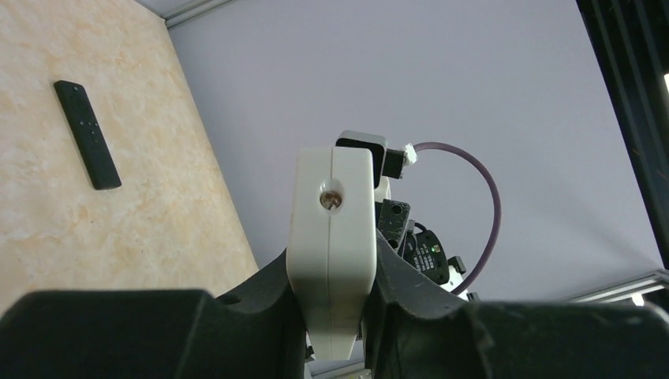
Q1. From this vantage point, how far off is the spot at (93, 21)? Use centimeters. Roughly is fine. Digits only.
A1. 56

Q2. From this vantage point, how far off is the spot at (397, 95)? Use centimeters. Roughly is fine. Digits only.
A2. 84

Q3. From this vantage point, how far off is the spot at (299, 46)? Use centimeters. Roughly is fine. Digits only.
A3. 85

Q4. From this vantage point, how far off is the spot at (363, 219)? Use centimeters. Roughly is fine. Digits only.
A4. 9

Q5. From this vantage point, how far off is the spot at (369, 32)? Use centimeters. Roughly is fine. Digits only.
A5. 83

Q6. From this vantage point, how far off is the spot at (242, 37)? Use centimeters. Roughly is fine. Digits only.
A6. 86

